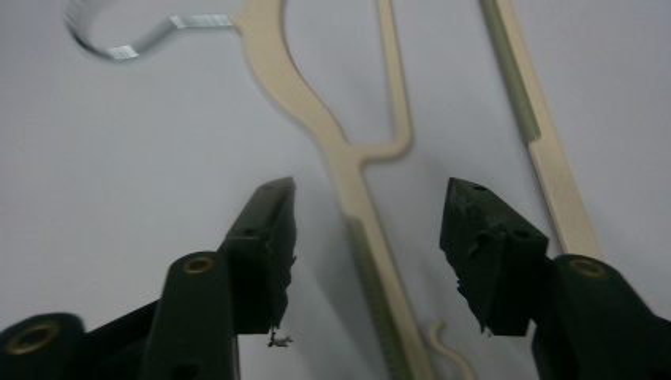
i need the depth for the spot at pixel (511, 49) Approximately 152 mm
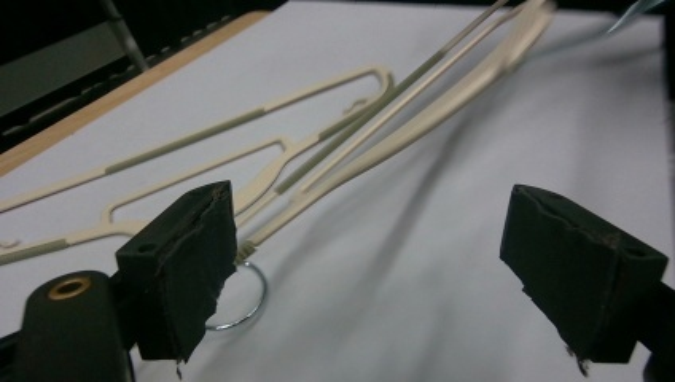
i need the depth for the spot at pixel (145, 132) Approximately 344 mm
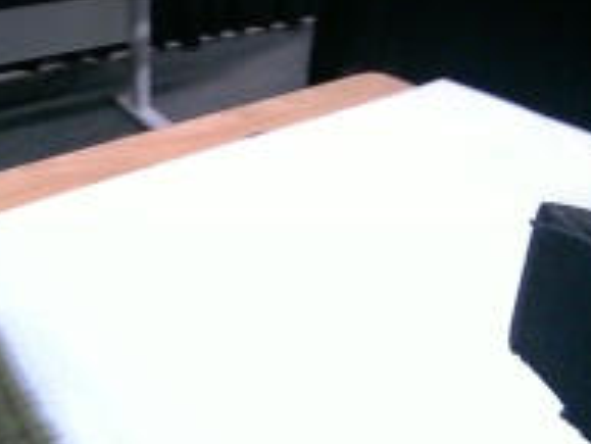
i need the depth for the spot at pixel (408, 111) Approximately 723 mm
